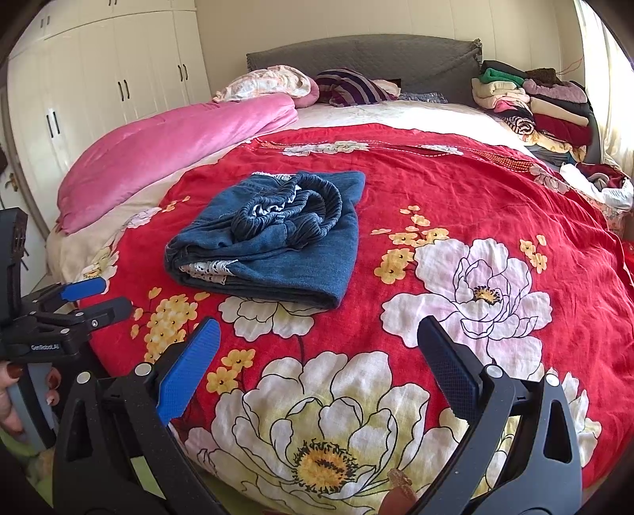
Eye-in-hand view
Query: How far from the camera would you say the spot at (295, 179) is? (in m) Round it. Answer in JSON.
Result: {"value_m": 0.25}
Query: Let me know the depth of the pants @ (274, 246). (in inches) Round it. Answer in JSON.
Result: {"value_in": 9}
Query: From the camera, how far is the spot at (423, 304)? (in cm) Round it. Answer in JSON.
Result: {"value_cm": 18}
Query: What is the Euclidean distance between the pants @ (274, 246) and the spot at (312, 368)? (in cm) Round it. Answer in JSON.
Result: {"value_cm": 11}
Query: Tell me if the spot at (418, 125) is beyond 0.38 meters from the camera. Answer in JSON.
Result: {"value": true}
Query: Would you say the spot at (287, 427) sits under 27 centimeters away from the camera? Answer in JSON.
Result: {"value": true}
